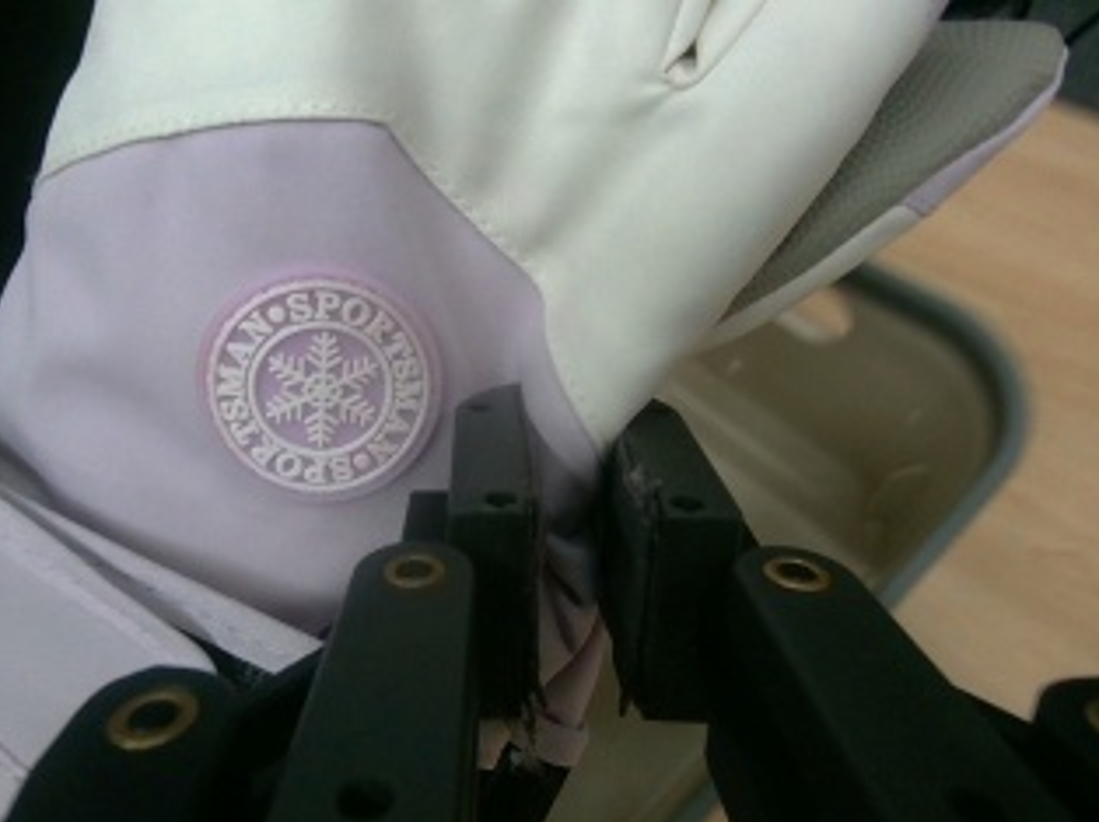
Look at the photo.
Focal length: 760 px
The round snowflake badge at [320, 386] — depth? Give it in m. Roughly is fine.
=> Roughly 0.09 meters.
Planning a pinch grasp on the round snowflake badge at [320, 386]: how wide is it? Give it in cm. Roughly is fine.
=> Around 3 centimeters, I'd say.
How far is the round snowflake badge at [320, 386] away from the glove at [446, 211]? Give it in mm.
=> Estimated: 25 millimeters.
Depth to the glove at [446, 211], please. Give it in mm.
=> I'd say 89 millimeters.
